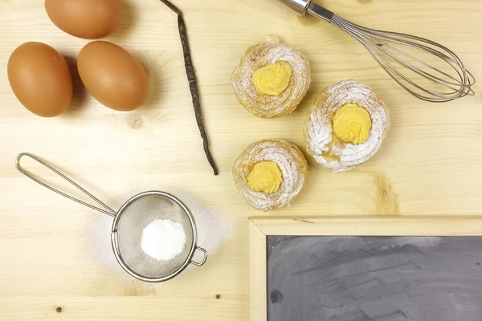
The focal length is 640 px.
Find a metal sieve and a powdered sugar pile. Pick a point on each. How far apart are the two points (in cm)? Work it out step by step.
Metal sieve: pixel (136, 226), depth ≈ 50.1 cm
Powdered sugar pile: pixel (163, 240), depth ≈ 49.4 cm
Gap in the image plane ≈ 2.5 cm
Depth gap = 50.1 - 49.4 = 0.7 cm
Total distance = √(gap in the image plane² + depth gap²) = √(2.5² + 0.7²) = 2.6 cm
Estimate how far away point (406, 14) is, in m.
0.496
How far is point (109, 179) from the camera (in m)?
0.507
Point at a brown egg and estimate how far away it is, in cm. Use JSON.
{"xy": [40, 79], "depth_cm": 45.6}
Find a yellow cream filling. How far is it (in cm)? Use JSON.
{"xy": [272, 78], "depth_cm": 46.3}
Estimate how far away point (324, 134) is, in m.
0.465
